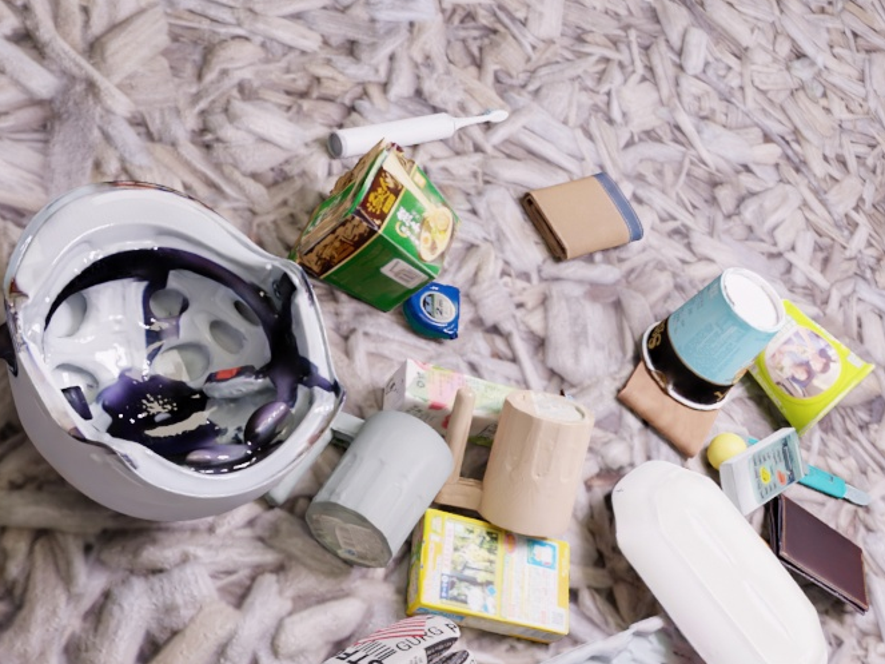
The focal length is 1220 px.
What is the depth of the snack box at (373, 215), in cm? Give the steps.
Edges: (422, 167), (333, 286)
Real size ~ 13.3 cm
Size in the image = sqrt((422 - 333)**2 + (286 - 167)**2) = 149 px
Depth = focal length * real size / size in the image = 1220 * 13.3 / 149 = 108.9 cm
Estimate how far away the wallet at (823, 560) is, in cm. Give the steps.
Edges: (764, 518), (867, 589)
Real size ~ 12.7 cm
Size in the image = sqrt((867 - 764)**2 + (589 - 518)**2) = 125 px
Depth = focal length * real size / size in the image = 1220 * 12.7 / 125 = 124.0 cm
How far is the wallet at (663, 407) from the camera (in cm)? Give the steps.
Edges: (624, 384), (708, 437)
Real size ~ 10.2 cm
Size in the image = sqrt((708 - 624)**2 + (437 - 384)**2) = 99 px
Depth = focal length * real size / size in the image = 1220 * 10.2 / 99 = 125.7 cm
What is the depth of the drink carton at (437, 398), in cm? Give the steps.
Edges: (386, 384), (499, 416)
Real size ~ 10.4 cm
Size in the image = sqrt((499 - 386)**2 + (416 - 384)**2) = 117 px
Depth = focal length * real size / size in the image = 1220 * 10.4 / 117 = 108.4 cm
